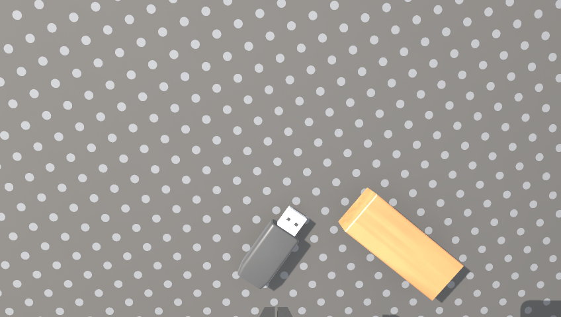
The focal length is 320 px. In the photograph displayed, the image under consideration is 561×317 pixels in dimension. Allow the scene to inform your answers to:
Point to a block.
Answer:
(399, 244)

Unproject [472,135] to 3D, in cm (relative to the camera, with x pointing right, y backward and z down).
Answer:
(11.0, -18.2, -1.3)

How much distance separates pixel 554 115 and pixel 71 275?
11.48 inches

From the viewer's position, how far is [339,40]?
0.17 meters

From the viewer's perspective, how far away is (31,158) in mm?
173

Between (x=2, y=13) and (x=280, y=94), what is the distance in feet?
0.48

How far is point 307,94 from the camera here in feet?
0.57

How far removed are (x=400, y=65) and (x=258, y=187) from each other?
10.4 centimetres

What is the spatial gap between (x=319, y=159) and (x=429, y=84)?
0.241 feet

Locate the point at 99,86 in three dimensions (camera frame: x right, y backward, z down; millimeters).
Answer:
(-96, -169, -39)

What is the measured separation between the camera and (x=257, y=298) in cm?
18.9

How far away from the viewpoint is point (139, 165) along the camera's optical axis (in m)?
0.18

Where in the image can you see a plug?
[272,248]

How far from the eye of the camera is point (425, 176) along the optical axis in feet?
0.60

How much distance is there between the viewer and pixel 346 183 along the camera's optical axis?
7.18 inches

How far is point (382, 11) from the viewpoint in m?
0.17
